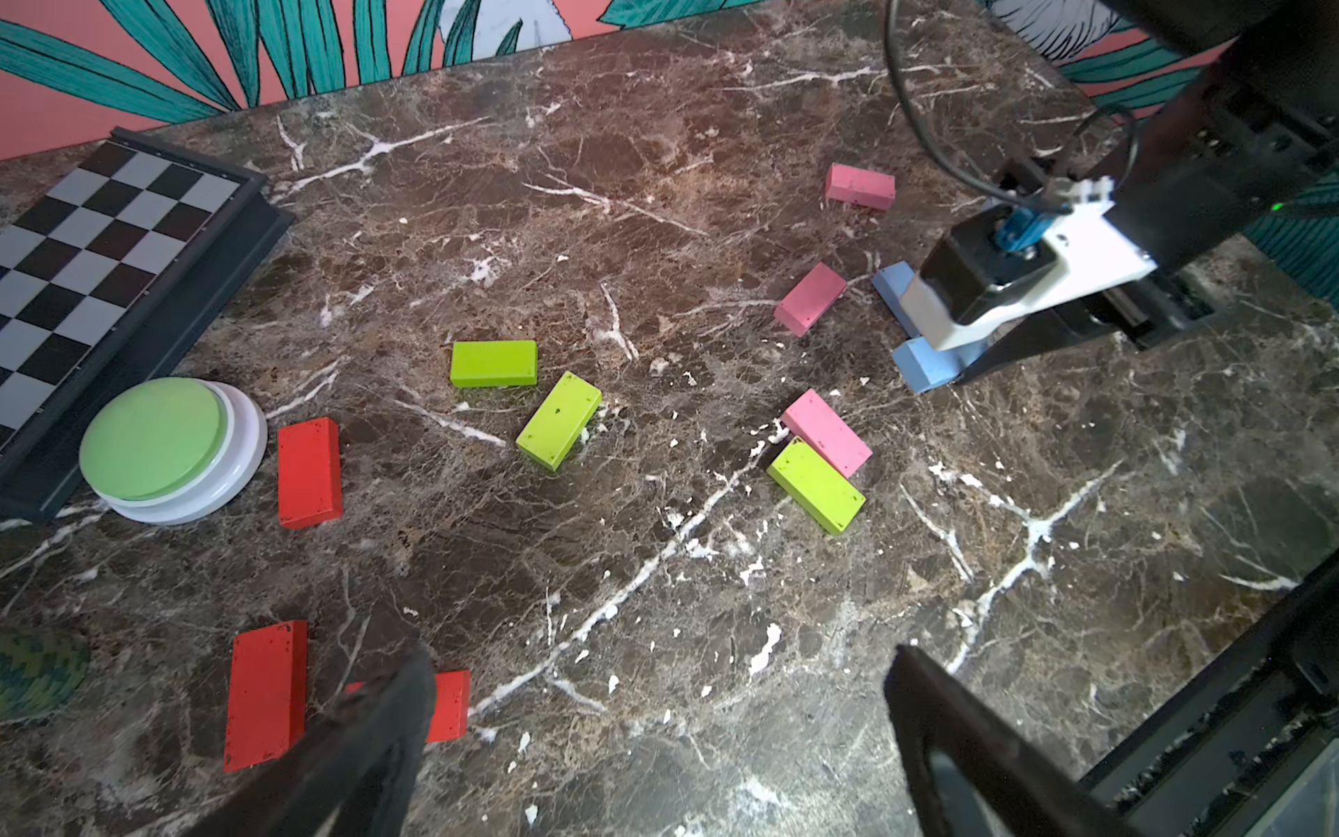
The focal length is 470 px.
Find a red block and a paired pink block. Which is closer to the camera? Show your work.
Red block: at (309, 443), depth ≈ 29.9 cm
Paired pink block: at (811, 420), depth ≈ 33.6 cm
Compare the depths: 29.9 < 33.6
Closer to the camera: red block
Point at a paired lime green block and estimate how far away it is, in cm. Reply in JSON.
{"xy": [811, 480], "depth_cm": 31.7}
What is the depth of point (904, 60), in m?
0.544
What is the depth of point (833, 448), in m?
0.329
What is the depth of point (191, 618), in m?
0.269
